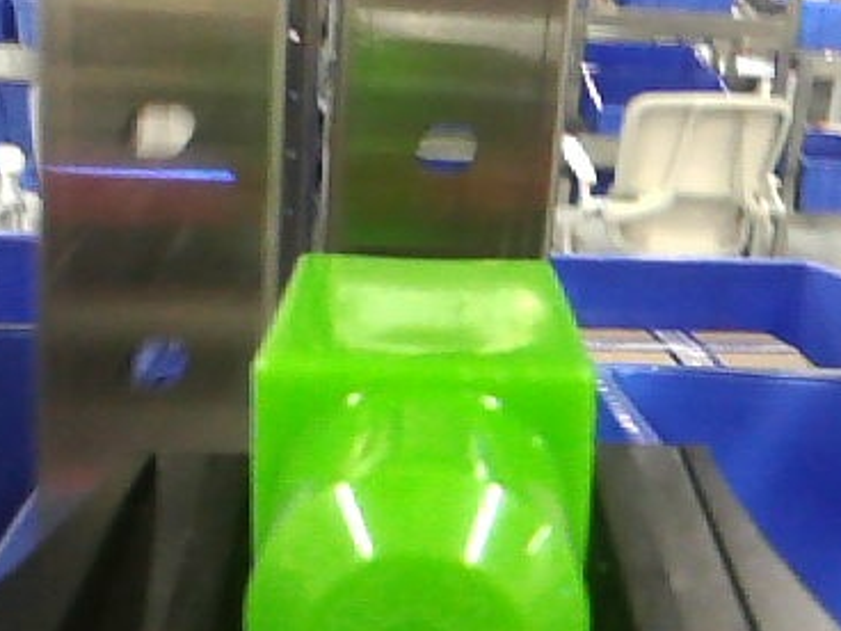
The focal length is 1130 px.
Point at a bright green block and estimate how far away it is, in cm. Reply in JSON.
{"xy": [419, 529], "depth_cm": 9.3}
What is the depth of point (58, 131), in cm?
21.3
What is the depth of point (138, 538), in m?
0.107
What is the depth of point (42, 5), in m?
0.208
